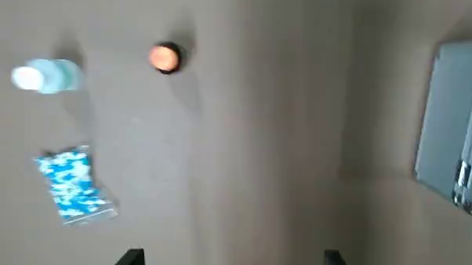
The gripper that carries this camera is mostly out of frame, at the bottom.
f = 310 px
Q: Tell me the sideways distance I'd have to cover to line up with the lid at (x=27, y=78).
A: left by 27.9 cm
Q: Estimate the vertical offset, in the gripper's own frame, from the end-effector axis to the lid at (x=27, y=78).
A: up by 12.0 cm
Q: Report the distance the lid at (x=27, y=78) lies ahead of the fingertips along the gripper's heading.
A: 23.6 cm
